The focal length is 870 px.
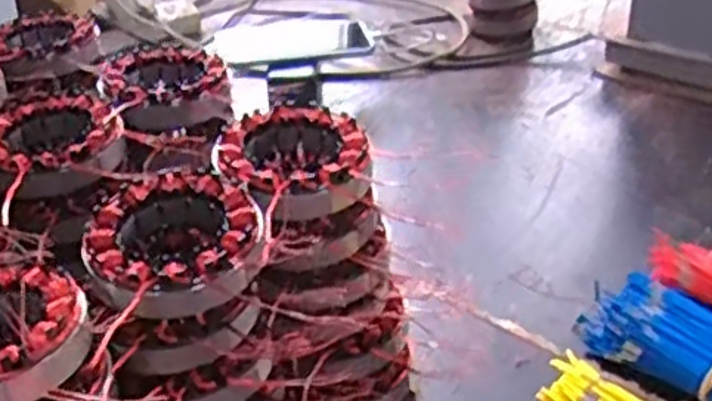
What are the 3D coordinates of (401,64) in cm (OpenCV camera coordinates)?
(5.4, -16.3, 104.3)

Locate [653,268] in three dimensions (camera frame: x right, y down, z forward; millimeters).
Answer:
(220, 50, 667)

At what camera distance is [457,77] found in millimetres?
1011

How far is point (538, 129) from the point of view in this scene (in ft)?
2.963

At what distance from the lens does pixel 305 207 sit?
455 mm

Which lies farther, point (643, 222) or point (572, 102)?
point (572, 102)

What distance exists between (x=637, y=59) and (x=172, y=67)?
1.873ft

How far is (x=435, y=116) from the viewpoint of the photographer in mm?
925

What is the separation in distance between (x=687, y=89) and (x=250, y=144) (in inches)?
23.62

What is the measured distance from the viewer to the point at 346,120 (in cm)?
50.6

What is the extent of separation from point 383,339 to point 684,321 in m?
0.200

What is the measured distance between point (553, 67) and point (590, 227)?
35.0 centimetres

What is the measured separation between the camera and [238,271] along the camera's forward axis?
0.407 meters

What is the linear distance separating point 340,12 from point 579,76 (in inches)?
14.88

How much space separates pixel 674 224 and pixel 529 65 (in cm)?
35.9

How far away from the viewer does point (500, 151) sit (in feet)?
2.830

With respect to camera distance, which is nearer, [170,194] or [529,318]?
[170,194]

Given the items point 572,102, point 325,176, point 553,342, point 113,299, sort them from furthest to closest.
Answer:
point 572,102 → point 553,342 → point 325,176 → point 113,299

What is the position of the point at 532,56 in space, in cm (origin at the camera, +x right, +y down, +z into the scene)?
(21.2, -17.3, 106.0)

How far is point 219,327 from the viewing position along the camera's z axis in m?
0.419

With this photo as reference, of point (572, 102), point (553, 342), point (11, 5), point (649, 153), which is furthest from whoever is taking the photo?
point (572, 102)

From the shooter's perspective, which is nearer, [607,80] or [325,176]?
[325,176]

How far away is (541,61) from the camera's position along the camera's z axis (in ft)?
3.445
